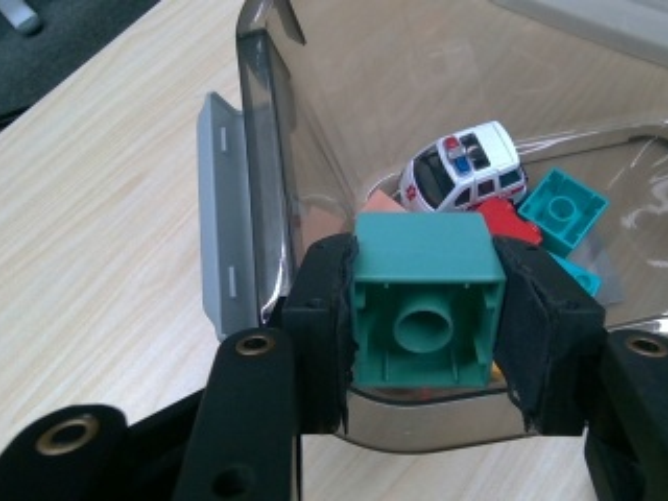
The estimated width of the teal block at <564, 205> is three centimetres.
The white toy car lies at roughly twenty-one centimetres from the camera.
